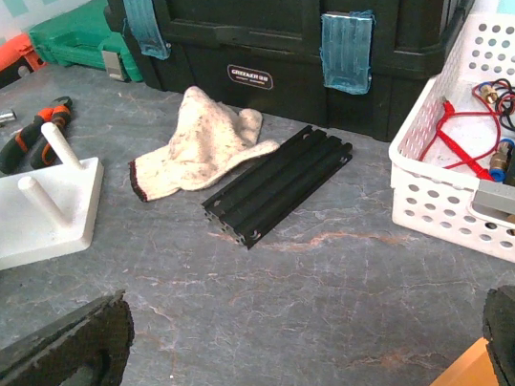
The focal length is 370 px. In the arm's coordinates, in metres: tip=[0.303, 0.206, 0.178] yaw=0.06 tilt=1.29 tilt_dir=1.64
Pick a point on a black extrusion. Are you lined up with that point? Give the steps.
Black extrusion: pixel (277, 184)
Spot straight below the gripper: below the image
Offset right in the image ≈ -0.028 m
Offset up in the image ≈ 0.199 m
Image right, in the arm's axes = (cos(yaw), sin(yaw)) = (cos(0.06), sin(0.06)) = (0.998, 0.060)
Image up, in the arm's axes = (-sin(yaw), cos(yaw)) = (-0.060, 0.998)
Move = offset right · image right + offset up · image up = -0.028 · (0.998, 0.060) + 0.199 · (-0.060, 0.998) = (-0.040, 0.197) m
Goal = tip + move = (0.303, 0.206) + (-0.040, 0.197) = (0.263, 0.403) m
Distance to move = √((-0.040)² + 0.197²) = 0.201 m
Lined up (within 0.02 m)? 0.201 ≥ 0.02, so no
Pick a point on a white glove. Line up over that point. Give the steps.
White glove: pixel (196, 141)
Spot straight below the gripper: below the image
Offset right in the image ≈ -0.110 m
Offset up in the image ≈ 0.252 m
Image right, in the arm's axes = (cos(yaw), sin(yaw)) = (cos(0.06), sin(0.06)) = (0.998, 0.060)
Image up, in the arm's axes = (-sin(yaw), cos(yaw)) = (-0.060, 0.998)
Move = offset right · image right + offset up · image up = -0.110 · (0.998, 0.060) + 0.252 · (-0.060, 0.998) = (-0.125, 0.245) m
Goal = tip + move = (0.303, 0.206) + (-0.125, 0.245) = (0.178, 0.451) m
Distance to move = √((-0.125)² + 0.245²) = 0.275 m
Lined up already (within 0.02 m)? 0.275 ≥ 0.02, so no
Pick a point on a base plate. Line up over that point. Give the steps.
Base plate: pixel (33, 223)
Spot straight below the gripper: below the image
Offset right in the image ≈ -0.255 m
Offset up in the image ≈ 0.174 m
Image right, in the arm's axes = (cos(yaw), sin(yaw)) = (cos(0.06), sin(0.06)) = (0.998, 0.060)
Image up, in the arm's axes = (-sin(yaw), cos(yaw)) = (-0.060, 0.998)
Move = offset right · image right + offset up · image up = -0.255 · (0.998, 0.060) + 0.174 · (-0.060, 0.998) = (-0.265, 0.158) m
Goal = tip + move = (0.303, 0.206) + (-0.265, 0.158) = (0.038, 0.364) m
Distance to move = √((-0.265)² + 0.158²) = 0.309 m
Lined up already (within 0.02 m)? 0.309 ≥ 0.02, so no
